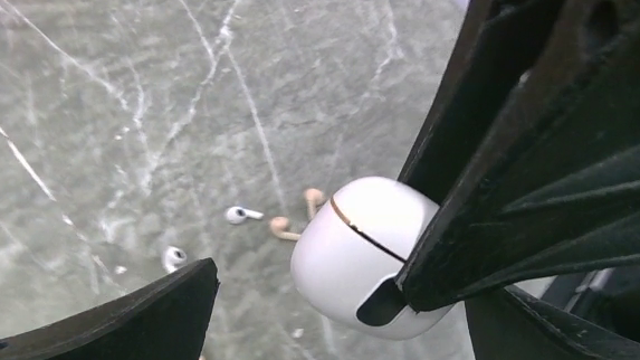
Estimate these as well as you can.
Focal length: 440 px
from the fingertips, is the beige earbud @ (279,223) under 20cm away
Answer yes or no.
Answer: no
